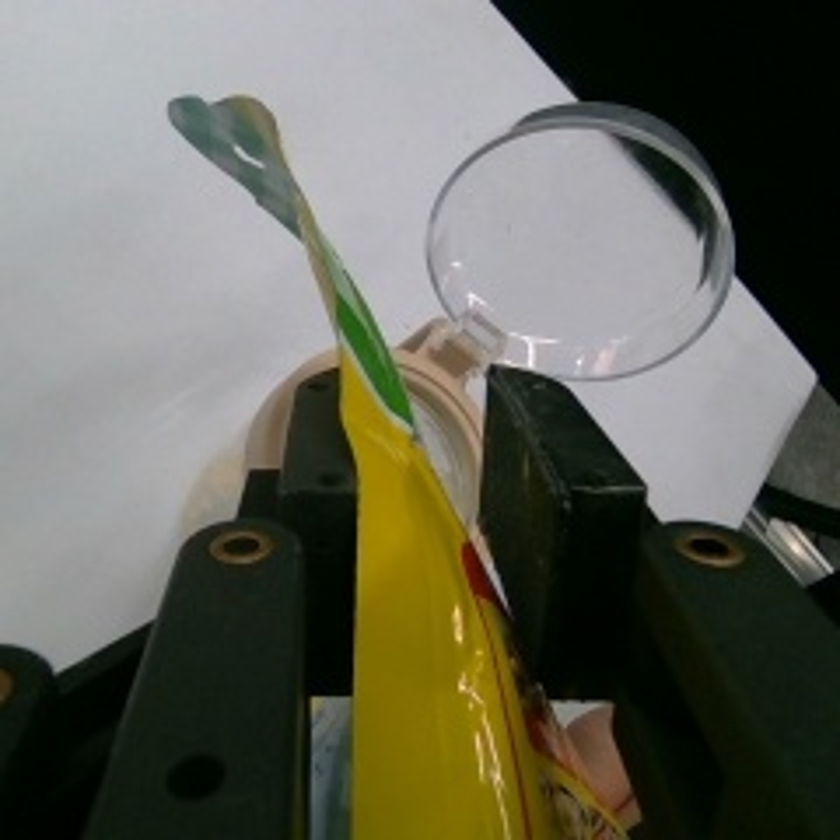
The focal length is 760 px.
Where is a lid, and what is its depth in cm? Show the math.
Position in the image: (579, 229)
Edge pixels: (450, 310), (713, 179)
Size in pixels = √((713 − 450)² + (310 − 179)²) = 294 px
Actual size ≈ 7.8 cm
Depth = focal length × actual size / size in pixels = 760 × 7.8 / 294 = 20.2 cm
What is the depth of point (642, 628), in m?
0.077
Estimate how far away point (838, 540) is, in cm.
129.8
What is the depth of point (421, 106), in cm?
40.8
